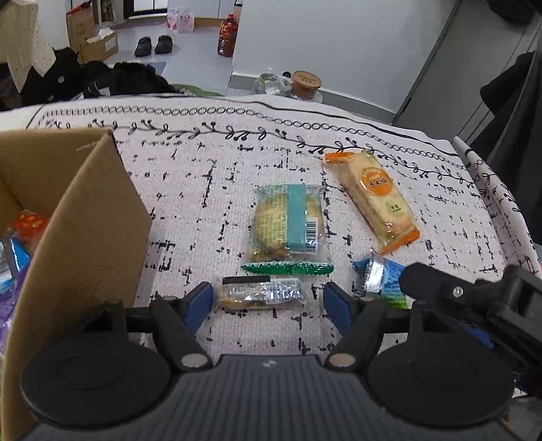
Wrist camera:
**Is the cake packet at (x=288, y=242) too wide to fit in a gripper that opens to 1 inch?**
yep

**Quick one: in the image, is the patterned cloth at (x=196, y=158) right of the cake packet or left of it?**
left

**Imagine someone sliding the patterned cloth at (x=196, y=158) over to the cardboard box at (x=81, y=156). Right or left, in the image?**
left

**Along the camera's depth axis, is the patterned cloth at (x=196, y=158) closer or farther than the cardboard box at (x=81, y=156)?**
farther

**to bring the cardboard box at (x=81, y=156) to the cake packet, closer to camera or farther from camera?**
farther

